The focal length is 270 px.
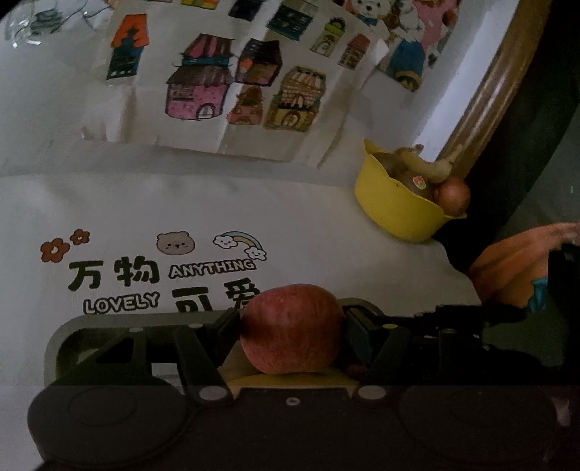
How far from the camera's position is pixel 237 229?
0.994ft

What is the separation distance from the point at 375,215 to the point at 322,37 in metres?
0.288

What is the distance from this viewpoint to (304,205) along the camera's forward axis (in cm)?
40.1

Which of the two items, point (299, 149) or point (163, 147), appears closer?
point (163, 147)

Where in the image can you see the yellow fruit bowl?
(395, 214)

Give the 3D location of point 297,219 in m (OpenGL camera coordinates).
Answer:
(0.007, 0.040, -0.367)

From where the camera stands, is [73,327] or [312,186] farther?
[312,186]

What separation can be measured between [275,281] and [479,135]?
474mm

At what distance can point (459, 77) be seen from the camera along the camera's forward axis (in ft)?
1.351

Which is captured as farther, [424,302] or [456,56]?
[456,56]

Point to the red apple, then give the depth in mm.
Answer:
[292,330], 144 mm

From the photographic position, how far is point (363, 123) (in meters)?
0.435

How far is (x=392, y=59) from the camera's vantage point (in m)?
0.347

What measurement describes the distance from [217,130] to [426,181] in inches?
12.33

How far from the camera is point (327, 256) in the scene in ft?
1.098

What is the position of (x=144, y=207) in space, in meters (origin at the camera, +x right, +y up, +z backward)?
(-0.163, 0.046, -0.266)

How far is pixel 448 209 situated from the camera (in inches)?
14.70

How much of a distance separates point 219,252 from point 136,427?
0.763 ft

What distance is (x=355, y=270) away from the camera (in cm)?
33.8
